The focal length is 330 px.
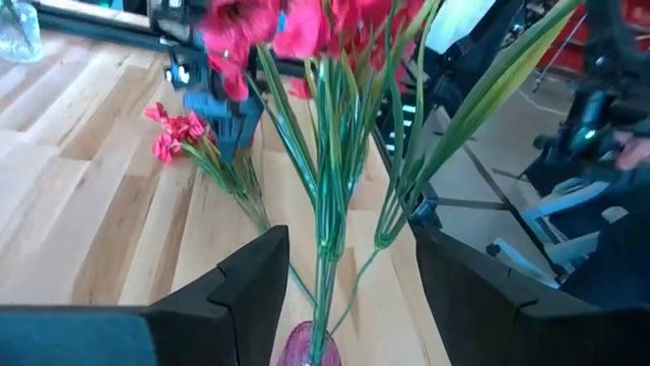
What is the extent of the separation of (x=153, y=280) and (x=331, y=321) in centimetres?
19.4

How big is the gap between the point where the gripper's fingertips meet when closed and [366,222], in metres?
0.386

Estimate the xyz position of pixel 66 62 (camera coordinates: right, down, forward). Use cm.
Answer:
(-47.0, -22.2, 58.6)

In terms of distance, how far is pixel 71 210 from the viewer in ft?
1.227

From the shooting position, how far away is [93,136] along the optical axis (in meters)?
0.469

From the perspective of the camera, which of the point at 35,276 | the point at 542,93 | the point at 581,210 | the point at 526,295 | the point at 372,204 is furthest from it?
the point at 542,93

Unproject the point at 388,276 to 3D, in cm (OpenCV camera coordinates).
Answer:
(8.0, 11.7, 42.8)

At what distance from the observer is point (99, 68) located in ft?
1.970

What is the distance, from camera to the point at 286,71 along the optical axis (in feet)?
2.554

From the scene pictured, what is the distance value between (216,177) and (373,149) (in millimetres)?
310

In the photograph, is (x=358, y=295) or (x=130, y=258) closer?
(x=130, y=258)

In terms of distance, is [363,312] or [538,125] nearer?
[363,312]

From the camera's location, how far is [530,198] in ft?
8.009

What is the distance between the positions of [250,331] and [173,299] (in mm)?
16

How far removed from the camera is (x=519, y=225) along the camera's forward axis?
2.141m

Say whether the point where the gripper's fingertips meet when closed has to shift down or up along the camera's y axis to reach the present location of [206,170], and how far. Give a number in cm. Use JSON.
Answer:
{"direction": "up", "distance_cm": 4.2}

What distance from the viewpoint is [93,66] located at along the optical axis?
60.2 cm

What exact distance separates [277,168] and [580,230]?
1.208 m

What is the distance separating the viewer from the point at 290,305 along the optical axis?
362 millimetres

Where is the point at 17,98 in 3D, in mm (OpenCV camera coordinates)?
(-460, -130, 485)

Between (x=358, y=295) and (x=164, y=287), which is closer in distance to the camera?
(x=164, y=287)

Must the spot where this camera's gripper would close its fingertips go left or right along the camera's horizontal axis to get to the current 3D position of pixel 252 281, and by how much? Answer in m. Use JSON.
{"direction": "left", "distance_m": 0.025}

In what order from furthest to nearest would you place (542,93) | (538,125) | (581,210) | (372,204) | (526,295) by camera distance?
(542,93), (538,125), (581,210), (372,204), (526,295)

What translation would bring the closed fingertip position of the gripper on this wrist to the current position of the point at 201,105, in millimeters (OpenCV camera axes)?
(-151, -109, 257)

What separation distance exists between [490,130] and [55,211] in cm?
345.2

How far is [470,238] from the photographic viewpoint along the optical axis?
1.915 m

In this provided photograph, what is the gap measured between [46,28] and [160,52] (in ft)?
0.694
